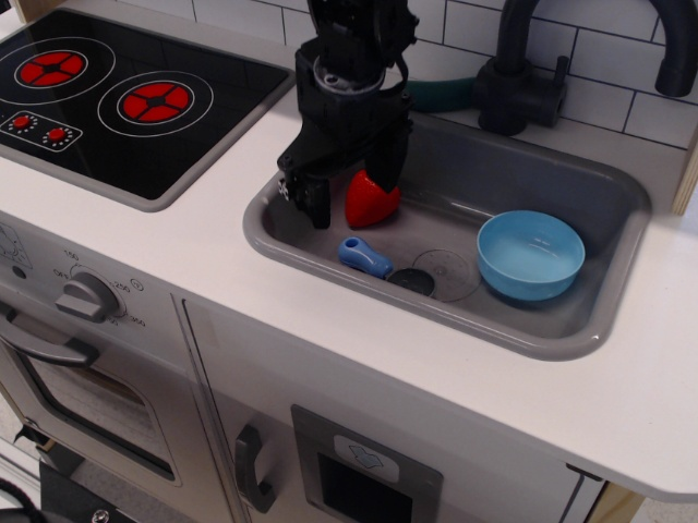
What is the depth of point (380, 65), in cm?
36.6
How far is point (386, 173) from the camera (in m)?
0.451
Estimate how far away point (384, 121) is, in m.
0.409
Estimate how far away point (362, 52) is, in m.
0.341
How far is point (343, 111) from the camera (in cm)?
37.3
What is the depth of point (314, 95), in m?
0.388
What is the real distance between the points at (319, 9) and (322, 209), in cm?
12.3
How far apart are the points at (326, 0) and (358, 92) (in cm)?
5.0
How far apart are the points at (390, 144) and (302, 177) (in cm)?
6.6
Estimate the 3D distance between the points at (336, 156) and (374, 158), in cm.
4.5
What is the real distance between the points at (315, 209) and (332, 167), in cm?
2.8
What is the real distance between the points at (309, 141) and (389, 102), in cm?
6.1
